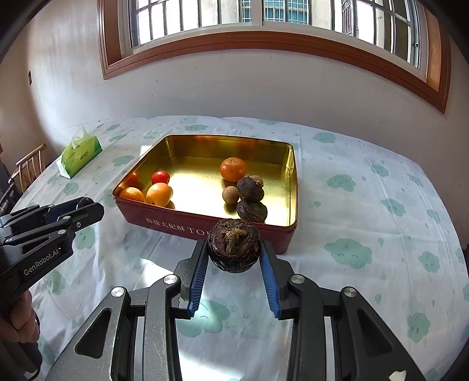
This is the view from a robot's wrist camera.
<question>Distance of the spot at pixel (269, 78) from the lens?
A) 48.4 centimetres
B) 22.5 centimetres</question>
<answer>A) 48.4 centimetres</answer>
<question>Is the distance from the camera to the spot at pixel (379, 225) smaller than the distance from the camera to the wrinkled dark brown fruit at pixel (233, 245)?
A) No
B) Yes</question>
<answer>A) No</answer>
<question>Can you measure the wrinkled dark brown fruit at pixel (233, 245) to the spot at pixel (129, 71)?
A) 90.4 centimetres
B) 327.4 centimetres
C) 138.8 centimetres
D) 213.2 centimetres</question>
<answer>A) 90.4 centimetres</answer>
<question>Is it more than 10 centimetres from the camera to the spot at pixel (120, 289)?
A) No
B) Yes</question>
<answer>A) No</answer>
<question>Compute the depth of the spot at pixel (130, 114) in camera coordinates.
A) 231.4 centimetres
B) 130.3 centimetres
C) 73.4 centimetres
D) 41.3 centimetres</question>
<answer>C) 73.4 centimetres</answer>
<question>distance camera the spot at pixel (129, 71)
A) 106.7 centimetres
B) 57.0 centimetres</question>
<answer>B) 57.0 centimetres</answer>
